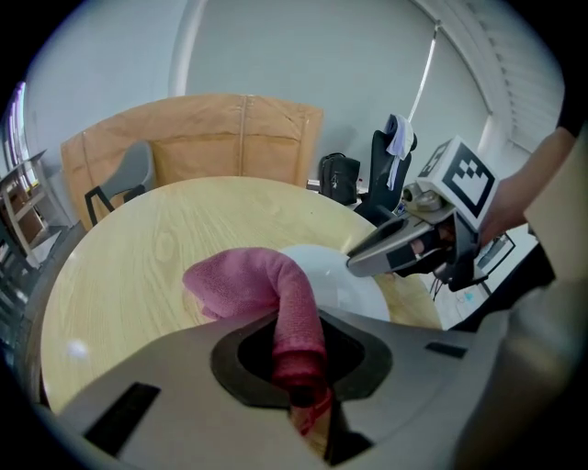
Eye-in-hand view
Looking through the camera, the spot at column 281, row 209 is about 26.6 cm away.
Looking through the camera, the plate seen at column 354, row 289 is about 15.4 cm away.
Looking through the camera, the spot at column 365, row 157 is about 105.1 cm away.
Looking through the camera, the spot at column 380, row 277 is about 18.7 cm away.
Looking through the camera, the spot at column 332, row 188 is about 102.5 cm away.
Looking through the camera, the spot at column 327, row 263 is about 17.3 cm away.
